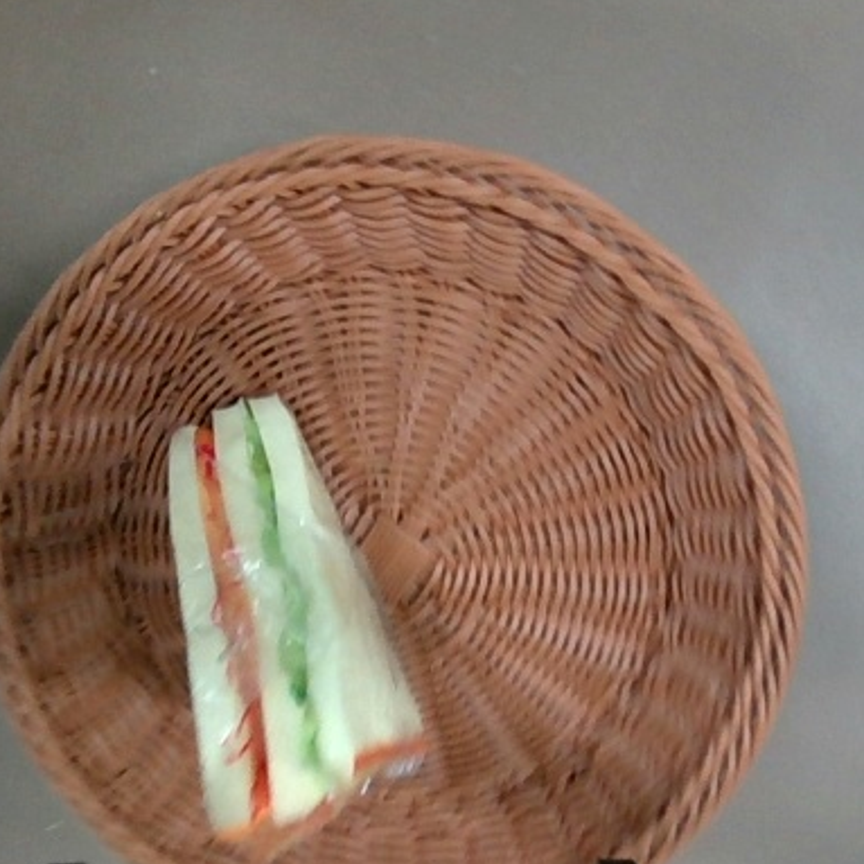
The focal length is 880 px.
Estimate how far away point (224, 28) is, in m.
0.32
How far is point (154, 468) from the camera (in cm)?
33.9
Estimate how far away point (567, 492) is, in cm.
33.2
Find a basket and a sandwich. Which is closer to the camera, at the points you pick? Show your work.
Basket: at (639, 427), depth ≈ 33.2 cm
Sandwich: at (285, 619), depth ≈ 26.9 cm
Comparison: 26.9 < 33.2
Answer: sandwich
